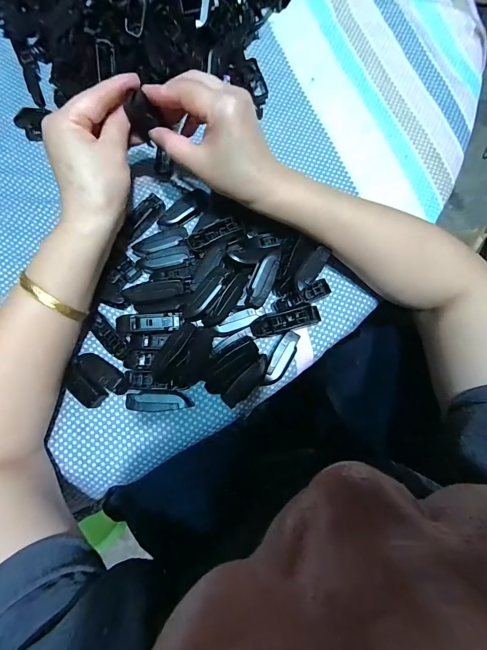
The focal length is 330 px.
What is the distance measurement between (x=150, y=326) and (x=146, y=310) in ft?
0.094

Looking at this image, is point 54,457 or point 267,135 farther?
point 267,135

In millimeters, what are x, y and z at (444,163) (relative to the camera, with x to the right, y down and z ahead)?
(226, -182, 356)

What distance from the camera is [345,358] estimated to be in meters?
0.426

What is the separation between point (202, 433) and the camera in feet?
0.987

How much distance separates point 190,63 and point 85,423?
390mm

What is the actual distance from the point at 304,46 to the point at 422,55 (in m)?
0.146

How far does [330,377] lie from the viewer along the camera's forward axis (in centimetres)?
44.4

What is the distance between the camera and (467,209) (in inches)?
50.52

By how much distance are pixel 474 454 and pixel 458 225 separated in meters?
1.422

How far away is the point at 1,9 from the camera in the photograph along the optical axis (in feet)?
1.238

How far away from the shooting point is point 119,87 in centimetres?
25.0

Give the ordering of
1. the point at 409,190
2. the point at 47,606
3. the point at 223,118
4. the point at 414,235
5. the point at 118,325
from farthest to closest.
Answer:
the point at 409,190 → the point at 118,325 → the point at 414,235 → the point at 223,118 → the point at 47,606

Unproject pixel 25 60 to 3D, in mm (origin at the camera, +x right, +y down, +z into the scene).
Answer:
(-246, -299, 370)

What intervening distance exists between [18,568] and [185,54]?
1.536ft

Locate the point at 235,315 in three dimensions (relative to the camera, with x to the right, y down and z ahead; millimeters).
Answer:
(-7, -9, 302)

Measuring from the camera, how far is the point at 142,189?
0.345 meters

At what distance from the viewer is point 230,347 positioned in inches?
11.30

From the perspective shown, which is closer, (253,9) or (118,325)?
(118,325)

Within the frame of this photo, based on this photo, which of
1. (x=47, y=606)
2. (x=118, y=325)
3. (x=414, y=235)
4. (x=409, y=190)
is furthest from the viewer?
(x=409, y=190)

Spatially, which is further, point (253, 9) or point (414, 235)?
point (253, 9)

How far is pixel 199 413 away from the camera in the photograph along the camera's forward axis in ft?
0.984

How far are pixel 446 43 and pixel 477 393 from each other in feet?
1.456
